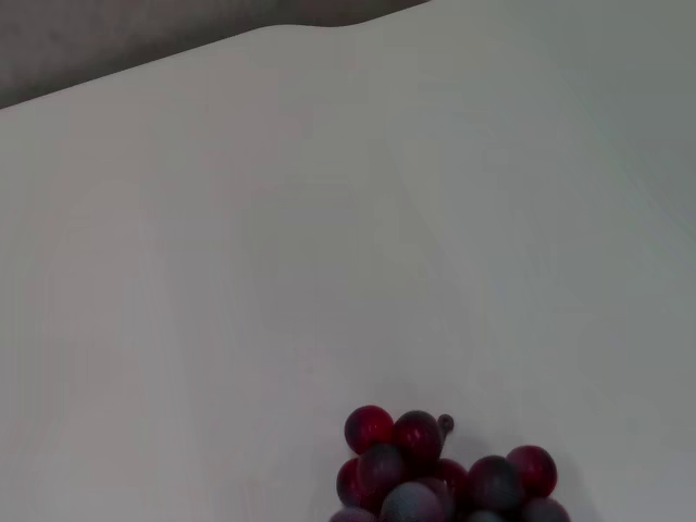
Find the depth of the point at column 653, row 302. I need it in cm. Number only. 29.3
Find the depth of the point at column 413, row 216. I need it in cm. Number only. 33.2
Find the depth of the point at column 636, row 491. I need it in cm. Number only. 25.2
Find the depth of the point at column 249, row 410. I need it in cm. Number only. 28.7
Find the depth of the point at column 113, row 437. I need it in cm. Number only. 28.8
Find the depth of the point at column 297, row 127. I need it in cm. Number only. 37.5
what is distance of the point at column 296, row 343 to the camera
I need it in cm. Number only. 30.2
